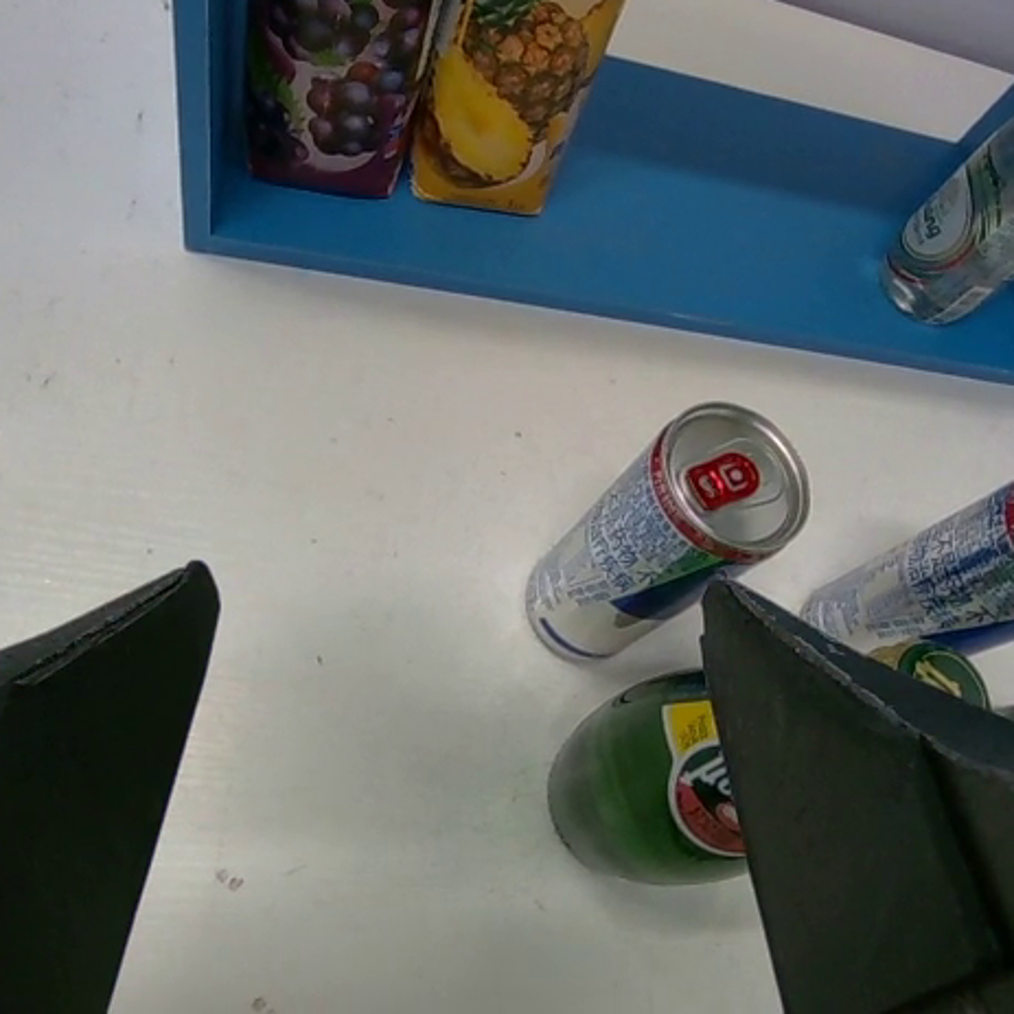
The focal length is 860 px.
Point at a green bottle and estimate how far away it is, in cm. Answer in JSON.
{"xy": [640, 785], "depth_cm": 26.0}
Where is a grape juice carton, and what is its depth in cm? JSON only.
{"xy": [333, 49], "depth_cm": 34.3}
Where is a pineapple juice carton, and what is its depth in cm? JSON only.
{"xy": [524, 29], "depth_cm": 34.7}
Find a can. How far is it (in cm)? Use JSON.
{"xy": [715, 498], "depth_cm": 26.1}
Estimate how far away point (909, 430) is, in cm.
48.4
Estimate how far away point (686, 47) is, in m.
0.58
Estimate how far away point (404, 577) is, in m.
0.36
